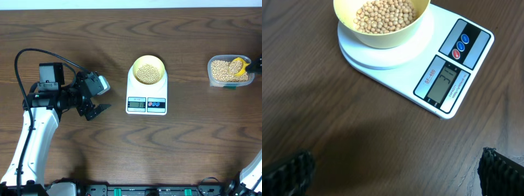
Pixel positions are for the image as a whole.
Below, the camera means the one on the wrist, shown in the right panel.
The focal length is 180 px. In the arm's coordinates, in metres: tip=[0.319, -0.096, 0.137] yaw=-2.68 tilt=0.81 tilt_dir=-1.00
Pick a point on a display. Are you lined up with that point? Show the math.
Display: at (444, 86)
Spot straight below the gripper: (408, 162)
Offset right in the picture ≈ 0.049 m
Offset up in the picture ≈ 0.098 m
Picture right, in the arm's axes = (cos(yaw), sin(yaw)) = (cos(-2.68), sin(-2.68)) = (-0.895, -0.445)
Picture up, in the arm's axes = (-sin(yaw), cos(yaw)) = (0.445, -0.895)
Move = offset right × picture right + offset up × picture up = 0.049 × (-0.895, -0.445) + 0.098 × (0.445, -0.895) = (0.000, -0.110) m
Goal = tip + move = (0.319, -0.096) + (0.000, -0.110) = (0.319, -0.206) m
Distance to move = √(0.000² + (-0.110)²) = 0.110 m
Lined up (within 0.02 m)? 0.110 ≥ 0.02, so no
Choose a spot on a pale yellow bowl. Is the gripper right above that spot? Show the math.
Pale yellow bowl: at (385, 40)
Spot straight below the gripper: (408, 162)
Offset right in the picture ≈ -0.024 m
Offset up in the picture ≈ 0.137 m
Picture right, in the arm's axes = (cos(yaw), sin(yaw)) = (cos(-2.68), sin(-2.68)) = (-0.895, -0.445)
Picture up, in the arm's axes = (-sin(yaw), cos(yaw)) = (0.445, -0.895)
Move = offset right × picture right + offset up × picture up = -0.024 × (-0.895, -0.445) + 0.137 × (0.445, -0.895) = (0.082, -0.112) m
Goal = tip + move = (0.319, -0.096) + (0.082, -0.112) = (0.401, -0.208) m
Distance to move = √(0.082² + (-0.112)²) = 0.139 m
Lined up (within 0.02 m)? 0.139 ≥ 0.02, so no
